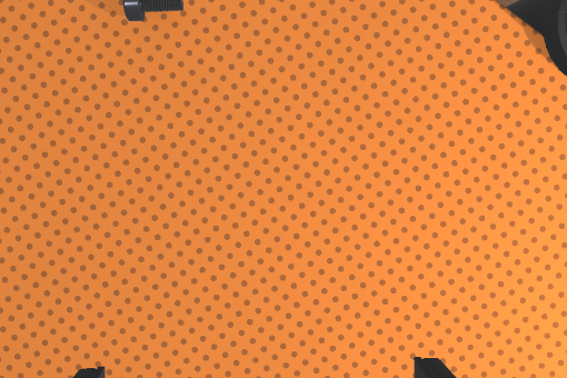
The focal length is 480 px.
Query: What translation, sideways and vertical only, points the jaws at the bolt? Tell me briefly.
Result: Move the gripper 7.4 centimeters to the left and 13.8 centimeters up.
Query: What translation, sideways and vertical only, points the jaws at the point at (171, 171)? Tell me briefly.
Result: Move the gripper 6.1 centimeters to the left and 2.1 centimeters up.
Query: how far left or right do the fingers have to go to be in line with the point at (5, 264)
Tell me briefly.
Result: About 18.3 centimeters to the left.
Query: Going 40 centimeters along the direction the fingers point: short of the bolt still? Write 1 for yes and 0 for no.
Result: 0
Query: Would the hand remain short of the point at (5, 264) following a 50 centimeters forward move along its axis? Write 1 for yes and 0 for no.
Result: 0
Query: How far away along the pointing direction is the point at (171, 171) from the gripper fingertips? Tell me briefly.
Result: Approximately 23.3 centimeters.
